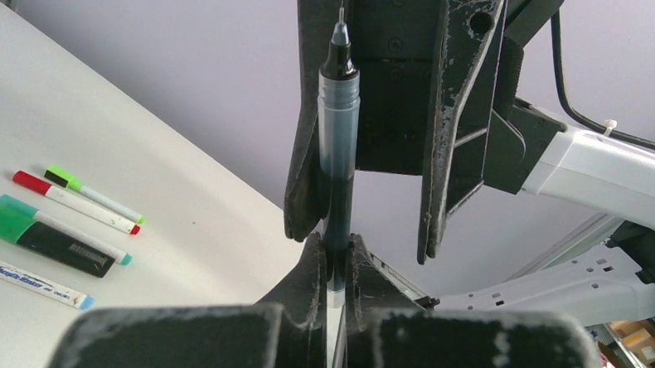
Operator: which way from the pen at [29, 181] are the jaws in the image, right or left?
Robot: Right.
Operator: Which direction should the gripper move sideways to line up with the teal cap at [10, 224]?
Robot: Left.
